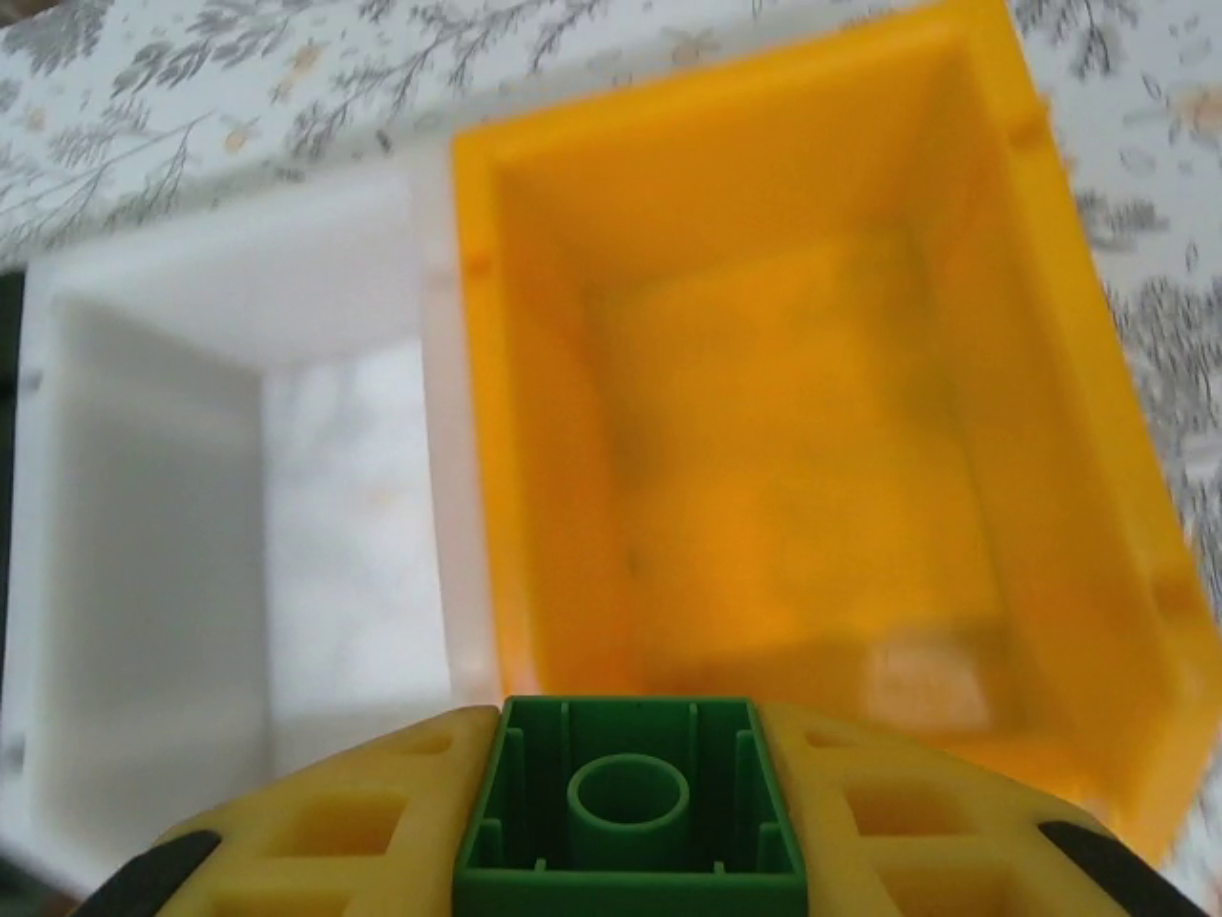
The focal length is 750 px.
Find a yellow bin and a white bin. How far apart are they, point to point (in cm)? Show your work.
Yellow bin: pixel (816, 453), depth: about 21.3 cm
White bin: pixel (243, 373), depth: about 24.7 cm
Offset across the image: about 18.3 cm
Depth offset = 24.7 - 21.3 = 3.4 cm
Total distance = sqrt(offset across the image^2 + depth offset^2) = sqrt(18.3^2 + 3.4^2) = 18.6 cm
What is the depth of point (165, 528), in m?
0.201
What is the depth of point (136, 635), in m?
0.185
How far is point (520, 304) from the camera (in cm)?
16.9
